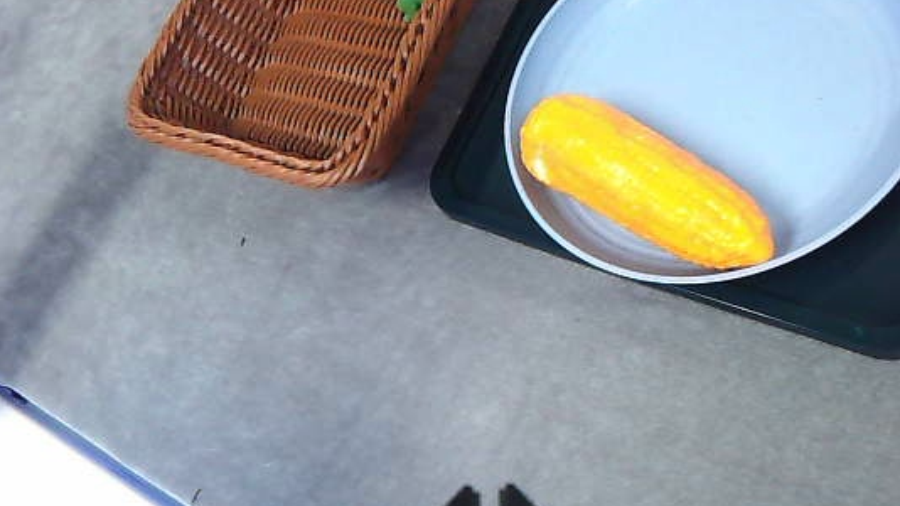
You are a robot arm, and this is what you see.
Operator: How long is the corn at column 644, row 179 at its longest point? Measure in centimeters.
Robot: Roughly 12.9 cm at its longest.
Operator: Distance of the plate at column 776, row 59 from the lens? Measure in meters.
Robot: About 0.376 m from the camera.
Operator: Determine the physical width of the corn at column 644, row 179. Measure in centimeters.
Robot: Just about 4.4 cm.
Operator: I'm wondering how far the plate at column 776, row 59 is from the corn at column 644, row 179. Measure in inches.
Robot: 4.2 in or so.
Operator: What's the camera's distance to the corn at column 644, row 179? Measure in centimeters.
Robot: Its depth is about 33.4 cm.
